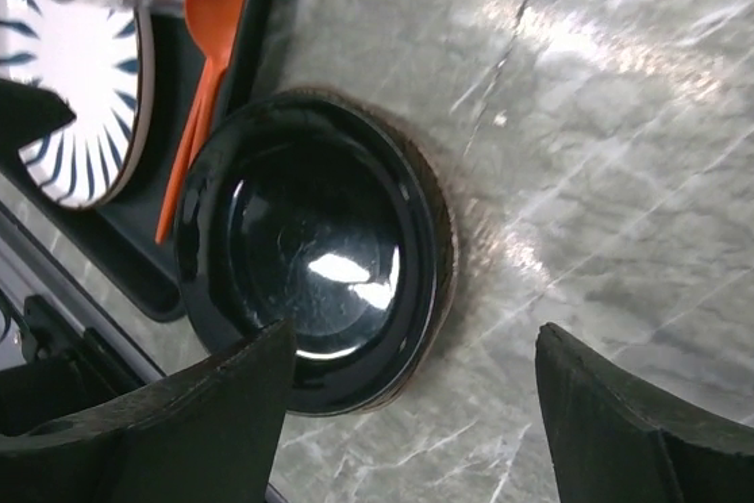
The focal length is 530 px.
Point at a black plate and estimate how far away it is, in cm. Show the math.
Position in the image: (304, 225)
Opposite edges: (295, 93), (317, 414)
Span in pixels = sqrt((317 - 295)**2 + (414 - 93)**2) = 322 px
True span ~ 14.6 cm
Depth = focal length * true span / span in pixels = 530 * 14.6 / 322 = 24.0 cm
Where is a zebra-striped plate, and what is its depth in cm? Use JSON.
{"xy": [79, 49], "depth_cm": 35.9}
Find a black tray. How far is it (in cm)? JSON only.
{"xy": [115, 231], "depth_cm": 37.8}
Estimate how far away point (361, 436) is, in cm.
27.8
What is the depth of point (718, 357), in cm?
18.0
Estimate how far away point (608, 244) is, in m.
0.194
